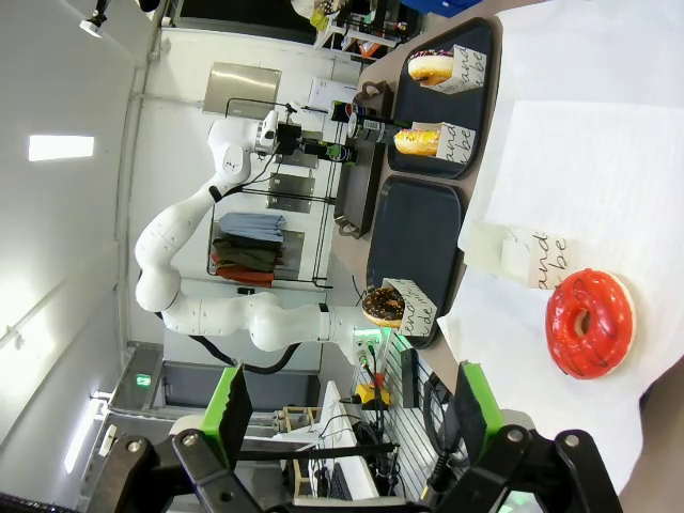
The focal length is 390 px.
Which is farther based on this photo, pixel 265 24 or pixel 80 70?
pixel 265 24

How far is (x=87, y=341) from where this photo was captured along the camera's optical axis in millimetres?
3008

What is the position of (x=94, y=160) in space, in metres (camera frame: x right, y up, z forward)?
(-2.254, 0.938, 2.924)

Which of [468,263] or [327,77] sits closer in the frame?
[468,263]

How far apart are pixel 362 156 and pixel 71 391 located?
10.597 feet

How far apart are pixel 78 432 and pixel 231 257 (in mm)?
2391

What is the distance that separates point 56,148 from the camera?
7.519 feet

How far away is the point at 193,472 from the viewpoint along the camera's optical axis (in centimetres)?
7.9

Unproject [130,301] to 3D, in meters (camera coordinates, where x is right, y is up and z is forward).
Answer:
(-2.421, -0.432, 3.958)

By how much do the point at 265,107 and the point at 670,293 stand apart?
4.084 metres

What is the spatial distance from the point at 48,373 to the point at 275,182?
2.875 meters

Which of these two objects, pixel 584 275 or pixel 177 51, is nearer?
pixel 584 275

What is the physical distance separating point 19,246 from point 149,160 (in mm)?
1949

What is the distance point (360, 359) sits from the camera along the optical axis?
3.652 feet

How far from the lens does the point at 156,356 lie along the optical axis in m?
4.146

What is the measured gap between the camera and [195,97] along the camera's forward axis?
3.620m

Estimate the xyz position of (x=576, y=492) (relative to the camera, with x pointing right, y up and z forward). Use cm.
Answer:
(5.4, -5.3, 6.6)

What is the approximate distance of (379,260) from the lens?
0.831 meters

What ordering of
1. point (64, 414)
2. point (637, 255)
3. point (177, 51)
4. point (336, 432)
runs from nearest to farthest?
point (637, 255) → point (336, 432) → point (64, 414) → point (177, 51)

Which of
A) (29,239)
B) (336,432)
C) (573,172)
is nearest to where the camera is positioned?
(573,172)

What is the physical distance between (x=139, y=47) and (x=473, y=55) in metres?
4.193

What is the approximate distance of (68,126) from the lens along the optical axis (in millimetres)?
2421

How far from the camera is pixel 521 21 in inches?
14.73
